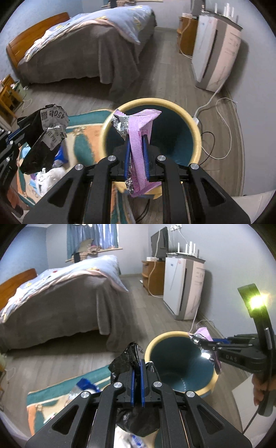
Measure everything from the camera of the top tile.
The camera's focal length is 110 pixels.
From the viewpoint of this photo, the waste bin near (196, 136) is 232 mm away.
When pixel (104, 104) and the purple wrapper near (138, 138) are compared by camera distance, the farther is pixel (104, 104).
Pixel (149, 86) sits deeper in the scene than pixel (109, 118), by 457 mm.
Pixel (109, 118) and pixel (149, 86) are 527 mm apart.
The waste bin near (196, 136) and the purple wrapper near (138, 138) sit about 201 mm from each other.
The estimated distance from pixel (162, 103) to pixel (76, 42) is 597 mm.
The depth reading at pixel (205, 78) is 628 mm.
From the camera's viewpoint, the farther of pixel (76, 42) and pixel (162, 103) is pixel (76, 42).
